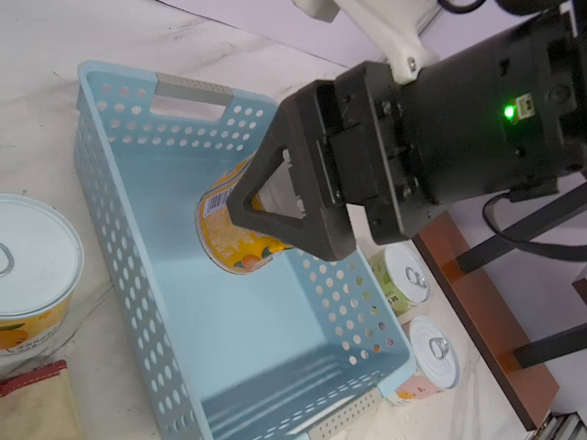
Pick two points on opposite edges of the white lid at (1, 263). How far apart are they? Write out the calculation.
Real size ≈ 7.2 cm
Edges: (1, 194), (1, 318)
Size in pixels = 318 - 194 = 124 px
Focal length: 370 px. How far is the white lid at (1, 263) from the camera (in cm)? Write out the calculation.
Depth = focal length * real size / size in pixels = 370 * 7.2 / 124 = 21.5 cm
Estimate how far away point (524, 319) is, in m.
0.657
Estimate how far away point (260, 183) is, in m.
0.189
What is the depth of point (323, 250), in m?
0.159
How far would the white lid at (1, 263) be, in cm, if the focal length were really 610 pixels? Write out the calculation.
Depth = focal length * real size / size in pixels = 610 * 7.2 / 124 = 35.4 cm
